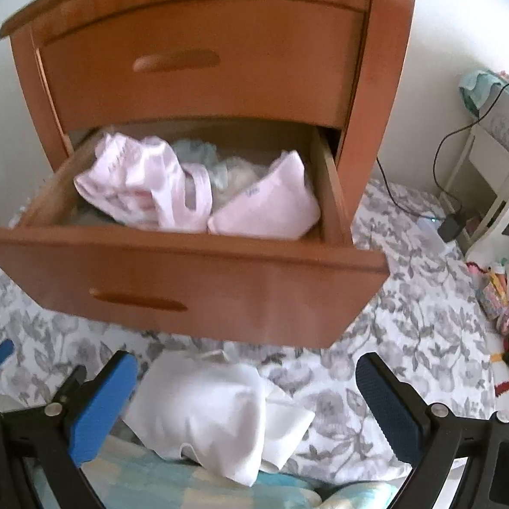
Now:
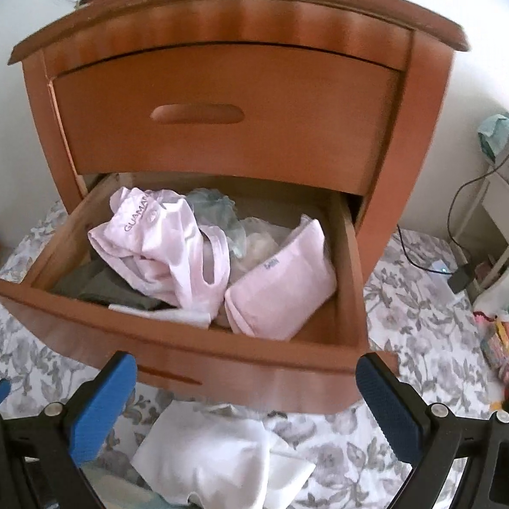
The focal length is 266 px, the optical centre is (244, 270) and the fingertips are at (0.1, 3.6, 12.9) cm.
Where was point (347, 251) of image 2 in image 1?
[328, 178]
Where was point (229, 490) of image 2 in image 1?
[224, 440]
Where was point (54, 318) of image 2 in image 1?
[39, 249]
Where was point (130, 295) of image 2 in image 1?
[114, 226]
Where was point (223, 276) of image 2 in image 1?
[205, 206]
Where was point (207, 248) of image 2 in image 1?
[189, 183]
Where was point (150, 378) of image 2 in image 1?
[137, 312]
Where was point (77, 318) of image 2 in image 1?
[61, 241]
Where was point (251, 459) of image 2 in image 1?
[246, 404]
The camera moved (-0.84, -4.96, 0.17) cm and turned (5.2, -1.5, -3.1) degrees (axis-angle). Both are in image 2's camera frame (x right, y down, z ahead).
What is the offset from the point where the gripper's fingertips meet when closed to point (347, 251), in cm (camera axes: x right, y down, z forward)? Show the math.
Match in image 1: (328, 178)
Lens distortion: too large to triangulate
Depth by eye: about 27.1 cm
Right of the camera: about 11.1 cm
Down from the camera: about -2.1 cm
Offset = (right, down, depth) - fingertips = (11.1, -2.1, 27.1) - (0.1, 3.6, 12.9) = (11.0, -5.7, 14.2) cm
Between the fingers? no
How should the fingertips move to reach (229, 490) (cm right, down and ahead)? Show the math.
Match in image 1: (224, 440)
Lens distortion: too large to triangulate
Depth by eye: about 23.5 cm
Right of the camera: about -1.8 cm
Down from the camera: about 26.1 cm
Offset = (right, down, depth) - fingertips = (-1.8, 26.1, 23.5) - (0.1, 3.6, 12.9) = (-1.9, 22.5, 10.6) cm
Between the fingers? no
